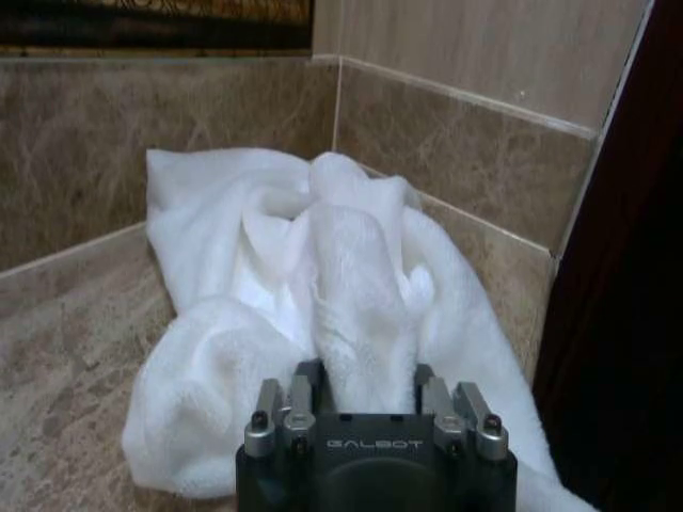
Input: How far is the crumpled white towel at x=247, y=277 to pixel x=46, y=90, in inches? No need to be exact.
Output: 7 inches
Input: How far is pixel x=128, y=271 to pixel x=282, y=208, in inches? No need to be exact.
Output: 6 inches
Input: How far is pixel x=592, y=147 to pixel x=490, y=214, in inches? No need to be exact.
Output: 5 inches
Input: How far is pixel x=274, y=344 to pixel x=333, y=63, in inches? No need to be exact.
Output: 16 inches
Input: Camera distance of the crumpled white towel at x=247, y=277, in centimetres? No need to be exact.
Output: 22 centimetres
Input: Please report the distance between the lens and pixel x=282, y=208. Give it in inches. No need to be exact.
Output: 10 inches
